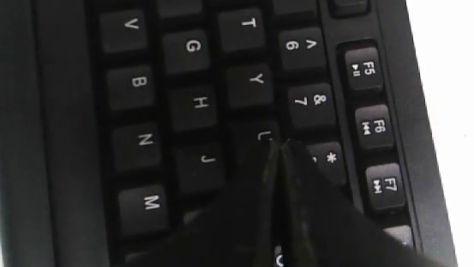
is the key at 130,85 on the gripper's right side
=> No
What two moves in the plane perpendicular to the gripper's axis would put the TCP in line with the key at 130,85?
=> Left 4.6cm, then up 2.4cm
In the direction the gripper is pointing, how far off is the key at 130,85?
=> 2.4cm
